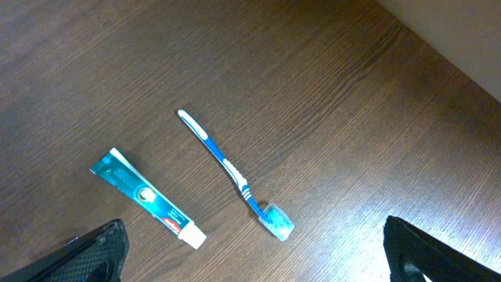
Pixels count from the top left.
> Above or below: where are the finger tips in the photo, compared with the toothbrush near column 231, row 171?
Below.
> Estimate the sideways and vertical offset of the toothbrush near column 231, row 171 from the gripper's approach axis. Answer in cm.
2.0 centimeters to the left; 8.1 centimeters down.
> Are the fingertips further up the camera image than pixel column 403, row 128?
No.
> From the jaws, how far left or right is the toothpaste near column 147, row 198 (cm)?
10.7 centimeters to the left.
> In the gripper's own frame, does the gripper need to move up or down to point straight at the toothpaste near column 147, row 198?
Down.
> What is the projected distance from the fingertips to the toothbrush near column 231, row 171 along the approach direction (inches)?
6.9 inches.
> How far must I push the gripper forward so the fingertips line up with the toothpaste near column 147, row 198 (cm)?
14.5 centimeters.
